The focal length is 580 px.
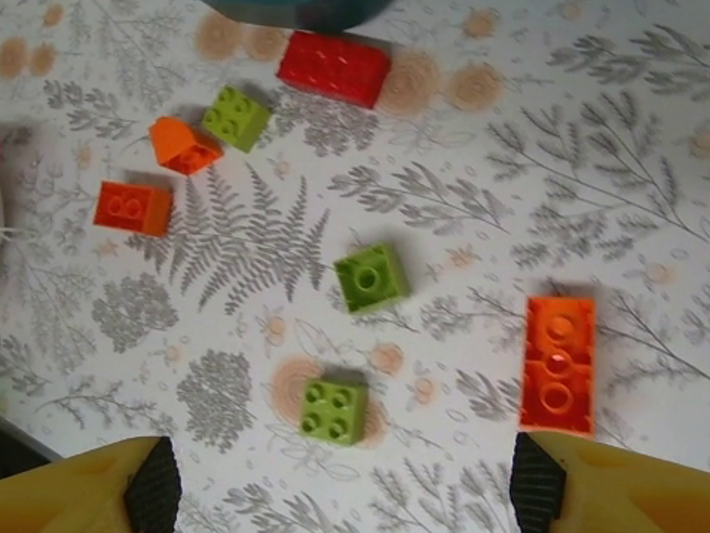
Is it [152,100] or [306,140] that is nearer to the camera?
[306,140]

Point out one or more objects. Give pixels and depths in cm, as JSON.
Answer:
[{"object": "table", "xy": [691, 181], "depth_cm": 28.3}]

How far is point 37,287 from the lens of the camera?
0.438 m

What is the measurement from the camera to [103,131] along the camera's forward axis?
430mm

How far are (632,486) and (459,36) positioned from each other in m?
0.307

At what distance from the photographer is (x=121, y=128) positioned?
0.423m

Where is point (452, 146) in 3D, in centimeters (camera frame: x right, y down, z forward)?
(5.5, -6.9, 32.9)

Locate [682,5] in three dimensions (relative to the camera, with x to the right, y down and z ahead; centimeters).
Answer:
(16.7, -13.3, 29.2)

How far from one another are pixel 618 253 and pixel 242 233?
22.1cm

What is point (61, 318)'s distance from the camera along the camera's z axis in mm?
425

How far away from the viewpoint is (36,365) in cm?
43.0

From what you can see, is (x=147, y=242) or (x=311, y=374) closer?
(x=311, y=374)

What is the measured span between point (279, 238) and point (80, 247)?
16.9 centimetres

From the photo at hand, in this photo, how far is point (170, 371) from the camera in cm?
38.5

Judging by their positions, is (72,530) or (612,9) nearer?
(72,530)

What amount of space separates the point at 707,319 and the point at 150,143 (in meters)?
0.359

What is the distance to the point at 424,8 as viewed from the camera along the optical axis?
0.343 meters

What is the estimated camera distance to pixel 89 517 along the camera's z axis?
0.065 m
